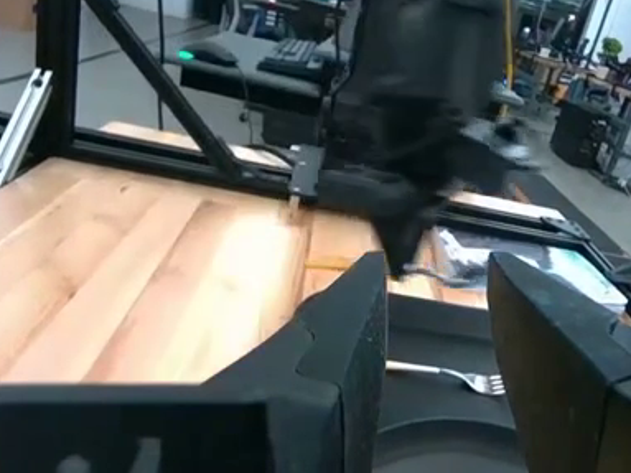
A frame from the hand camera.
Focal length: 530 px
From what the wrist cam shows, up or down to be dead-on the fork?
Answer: Should be down.
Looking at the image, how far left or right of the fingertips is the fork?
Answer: 72 mm right to line up with the fork.
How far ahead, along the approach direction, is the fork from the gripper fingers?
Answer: About 281 mm along the axis.
